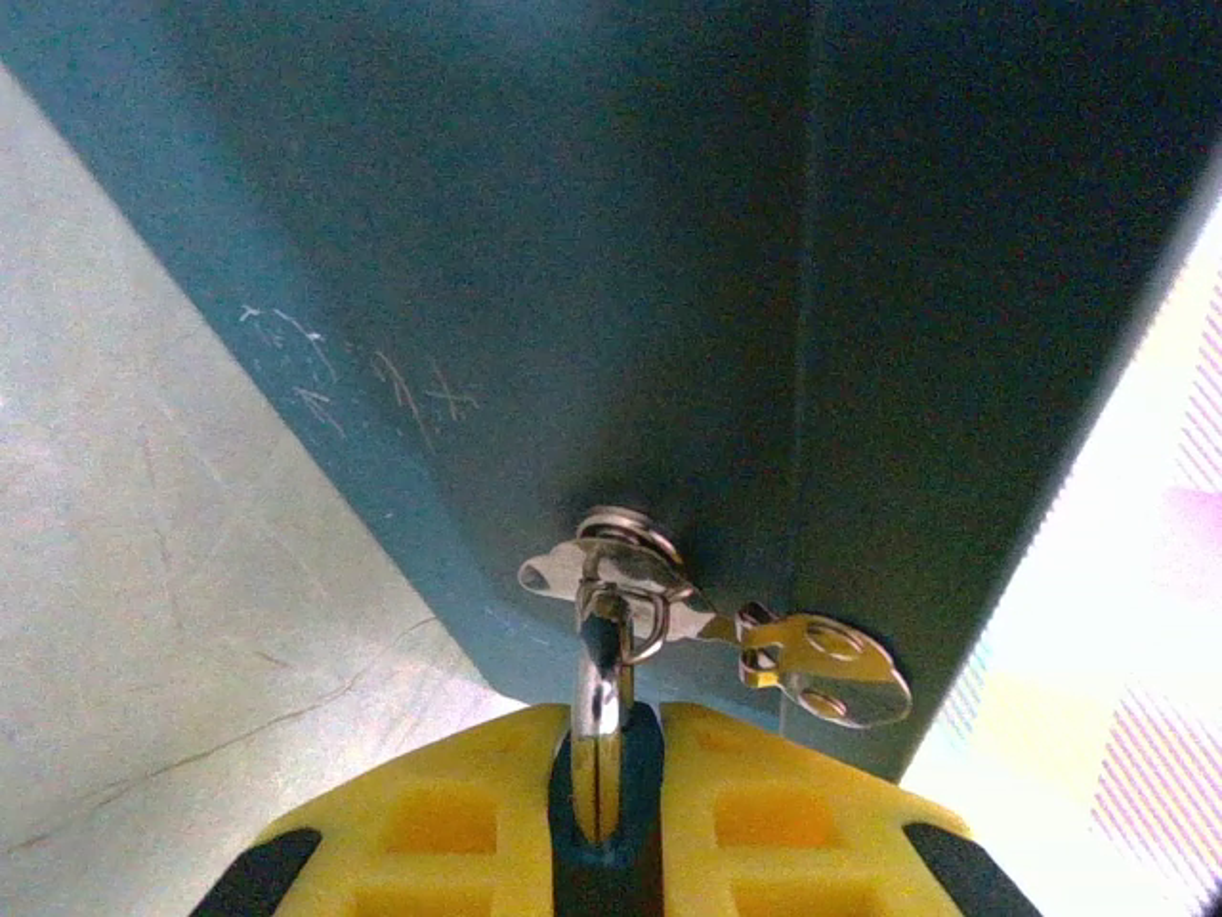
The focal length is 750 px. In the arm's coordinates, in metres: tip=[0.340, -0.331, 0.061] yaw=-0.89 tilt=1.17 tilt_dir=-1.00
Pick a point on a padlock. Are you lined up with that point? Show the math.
Padlock: pixel (602, 698)
Going straight down, the gripper lands at: (346, 652)
Offset right in the image: about -0.013 m, ignoring height (the point only appears right of the landing spot because of the viewpoint)
Offset up in the image: about 0.026 m, ignoring height (the point only appears below the landing spot because of the viewpoint)
Image right, in the arm's axes = (cos(yaw), sin(yaw)) = (cos(-0.89), sin(-0.89)) = (0.629, -0.777)
Image up, in the arm's axes = (-sin(yaw), cos(yaw)) = (0.777, 0.629)
Move = offset right * image right + offset up * image up = -0.013 * (0.629, -0.777) + 0.026 * (0.777, 0.629) = (0.012, 0.026) m
Goal = tip + move = (0.340, -0.331) + (0.012, 0.026) = (0.352, -0.305) m
Distance to move = sqrt(0.012^2 + 0.026^2) = 0.029 m
Lined up (within 0.02 m)? 0.029 >= 0.02, so no
